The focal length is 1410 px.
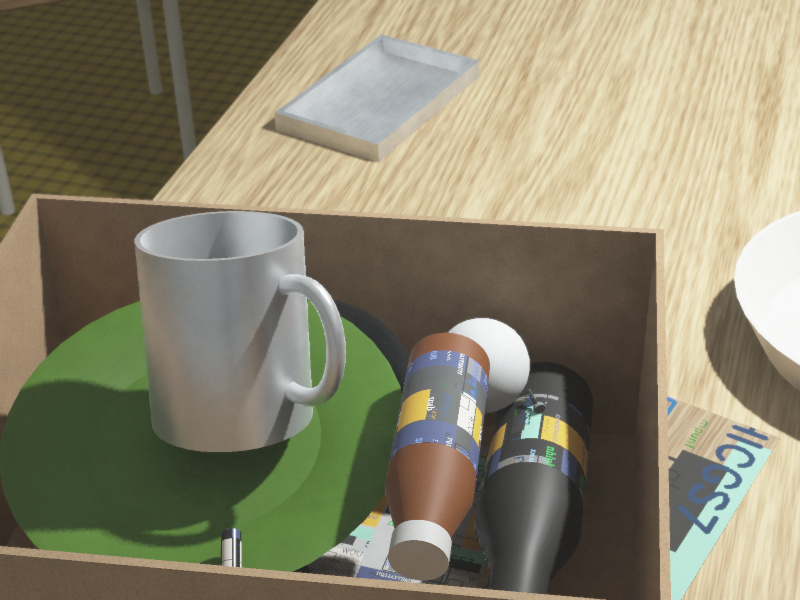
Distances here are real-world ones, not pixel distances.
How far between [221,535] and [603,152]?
64.7cm

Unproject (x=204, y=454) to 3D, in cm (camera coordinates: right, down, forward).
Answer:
(-11.0, 8.7, 79.0)

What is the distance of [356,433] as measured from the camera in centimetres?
79.0

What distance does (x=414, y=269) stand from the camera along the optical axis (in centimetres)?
89.1

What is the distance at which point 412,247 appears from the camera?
88.1cm

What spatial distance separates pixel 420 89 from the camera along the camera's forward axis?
134.5 centimetres

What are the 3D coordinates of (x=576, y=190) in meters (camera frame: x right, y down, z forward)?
(0.151, -0.094, 1.203)

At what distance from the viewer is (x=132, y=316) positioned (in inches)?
33.72

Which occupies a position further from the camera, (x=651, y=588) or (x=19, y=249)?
(x=19, y=249)

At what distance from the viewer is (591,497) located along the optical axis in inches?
35.69

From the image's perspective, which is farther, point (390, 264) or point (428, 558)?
point (390, 264)

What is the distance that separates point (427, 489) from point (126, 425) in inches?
8.03

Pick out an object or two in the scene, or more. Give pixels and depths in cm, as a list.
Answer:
- tray (377, 97): 133.5 cm
- bottle (435, 451): 71.1 cm

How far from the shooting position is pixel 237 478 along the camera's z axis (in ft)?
2.551

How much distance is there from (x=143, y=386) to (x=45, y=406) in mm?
57

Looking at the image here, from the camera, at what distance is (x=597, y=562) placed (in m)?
0.862

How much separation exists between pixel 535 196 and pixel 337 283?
33.9cm
